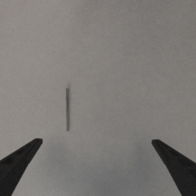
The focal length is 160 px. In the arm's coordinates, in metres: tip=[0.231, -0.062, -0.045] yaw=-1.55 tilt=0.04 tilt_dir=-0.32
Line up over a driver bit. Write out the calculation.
Driver bit: pixel (67, 109)
Where the gripper would land: (96, 122)
Gap right in the picture ≈ -0.034 m
Gap up in the picture ≈ 0.017 m
Picture right, in the arm's axes = (cos(yaw), sin(yaw)) = (cos(-1.55), sin(-1.55)) = (0.021, -1.000)
Picture up, in the arm's axes = (-sin(yaw), cos(yaw)) = (1.000, 0.021)
Move = gap right × picture right + gap up × picture up = -0.034 × (0.021, -1.000) + 0.017 × (1.000, 0.021) = (0.016, 0.034) m
New position = tip + move = (0.231, -0.062) + (0.016, 0.034) = (0.247, -0.028) m
Distance to move = √(0.016² + 0.034²) = 0.038 m
Lined up before the move (within 0.02 m)? 0.038 ≥ 0.02, so no
